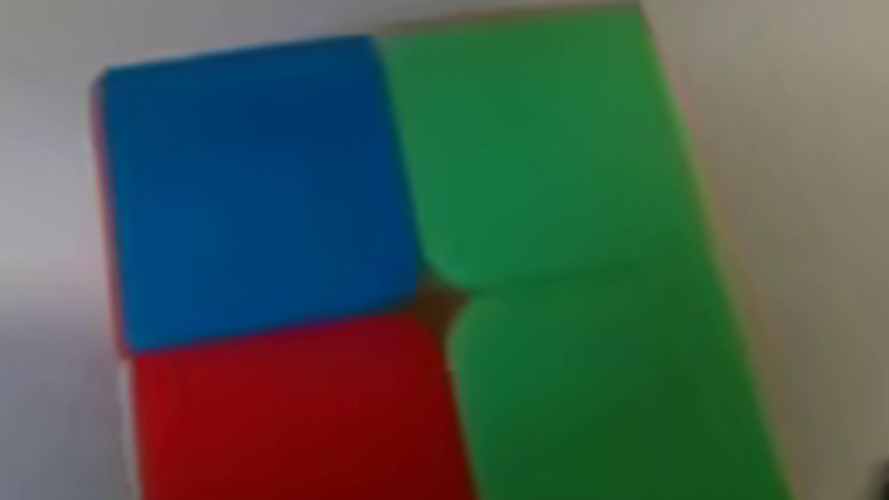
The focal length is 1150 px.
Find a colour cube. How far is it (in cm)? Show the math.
Position in the image: (453, 424)
Endpoints: (130, 391), (720, 273)
Size in the image = sqrt((720 - 130)**2 + (391 - 273)**2) = 602 px
Actual size ~ 5.2 cm
Depth = focal length * actual size / size in the image = 1150 * 5.2 / 602 = 9.9 cm
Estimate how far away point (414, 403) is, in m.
0.095
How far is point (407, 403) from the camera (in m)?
0.095
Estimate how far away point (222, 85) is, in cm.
10.5
